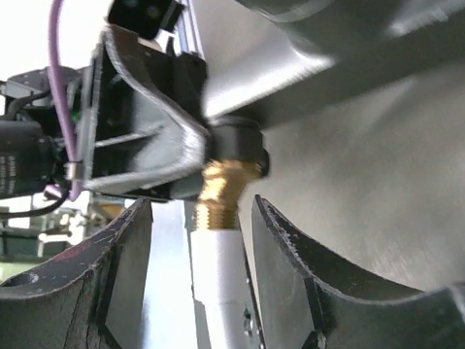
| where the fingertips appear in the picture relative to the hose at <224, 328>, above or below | above |
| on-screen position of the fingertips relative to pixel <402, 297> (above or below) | above |
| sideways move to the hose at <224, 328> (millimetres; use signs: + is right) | 8 |
